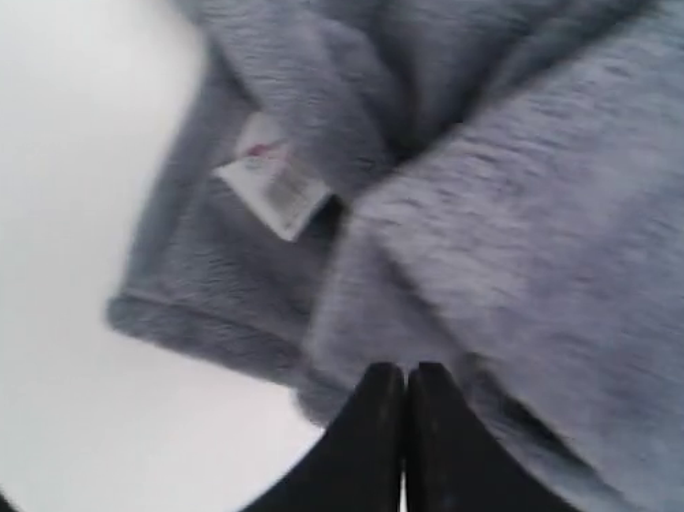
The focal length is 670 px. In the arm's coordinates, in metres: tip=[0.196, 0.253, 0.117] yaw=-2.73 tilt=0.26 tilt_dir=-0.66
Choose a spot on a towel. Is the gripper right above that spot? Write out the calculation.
Towel: pixel (575, 190)
Going straight down, the gripper lands at: (438, 309)
Offset right in the picture: about 0.029 m
Offset up in the picture: about 0.046 m
Picture right, in the arm's axes = (cos(yaw), sin(yaw)) = (cos(-2.73), sin(-2.73)) = (-0.916, -0.400)
Picture up, in the arm's axes = (-sin(yaw), cos(yaw)) = (0.400, -0.916)
Move = offset right * picture right + offset up * picture up = 0.029 * (-0.916, -0.400) + 0.046 * (0.400, -0.916) = (-0.008, -0.054) m
Target = tip + move = (0.196, 0.253) + (-0.008, -0.054) = (0.188, 0.199) m
Distance to move = sqrt((-0.008)^2 + (-0.054)^2) = 0.055 m
Lined up (within 0.02 m)? 0.055 >= 0.02, so no
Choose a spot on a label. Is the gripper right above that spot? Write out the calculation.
Label: pixel (273, 185)
Going straight down, the gripper lands at: (438, 309)
Offset right in the picture: about -0.056 m
Offset up in the picture: about 0.044 m
Picture right, in the arm's axes = (cos(yaw), sin(yaw)) = (cos(-2.73), sin(-2.73)) = (-0.916, -0.400)
Picture up, in the arm's axes = (-sin(yaw), cos(yaw)) = (0.400, -0.916)
Move = offset right * picture right + offset up * picture up = -0.056 * (-0.916, -0.400) + 0.044 * (0.400, -0.916) = (0.069, -0.018) m
Target = tip + move = (0.196, 0.253) + (0.069, -0.018) = (0.265, 0.235) m
Distance to move = sqrt(0.069^2 + (-0.018)^2) = 0.071 m
Lined up (within 0.02 m)? 0.071 >= 0.02, so no
